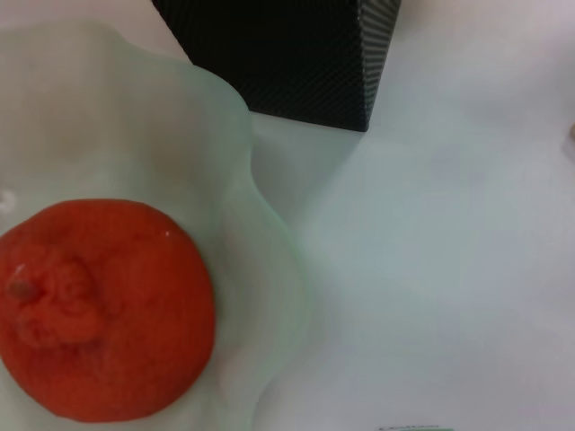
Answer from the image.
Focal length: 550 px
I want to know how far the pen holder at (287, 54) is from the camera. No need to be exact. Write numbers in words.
twenty centimetres

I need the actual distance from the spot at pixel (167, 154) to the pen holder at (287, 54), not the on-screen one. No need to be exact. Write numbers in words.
seven centimetres

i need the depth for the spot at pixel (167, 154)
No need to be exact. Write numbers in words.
twenty-four centimetres

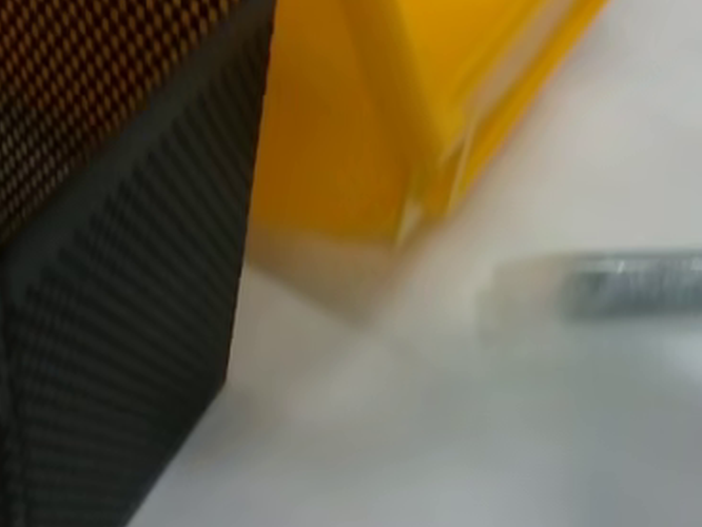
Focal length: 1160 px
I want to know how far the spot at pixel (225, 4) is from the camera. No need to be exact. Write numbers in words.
seventeen centimetres

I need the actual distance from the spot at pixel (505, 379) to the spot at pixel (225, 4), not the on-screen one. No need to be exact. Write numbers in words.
twelve centimetres

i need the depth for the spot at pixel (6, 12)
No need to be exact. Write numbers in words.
twenty centimetres

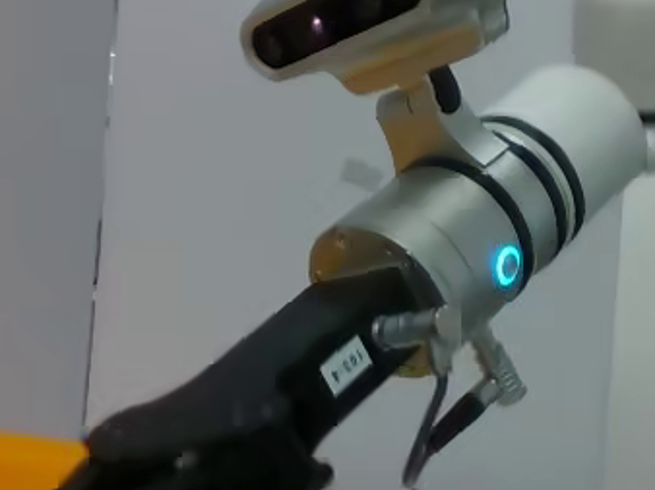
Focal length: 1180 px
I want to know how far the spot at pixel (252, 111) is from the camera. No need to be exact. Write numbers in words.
ninety-one centimetres

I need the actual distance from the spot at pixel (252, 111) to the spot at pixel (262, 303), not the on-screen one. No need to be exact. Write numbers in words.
fifteen centimetres

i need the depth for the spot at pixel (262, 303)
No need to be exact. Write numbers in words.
ninety-one centimetres

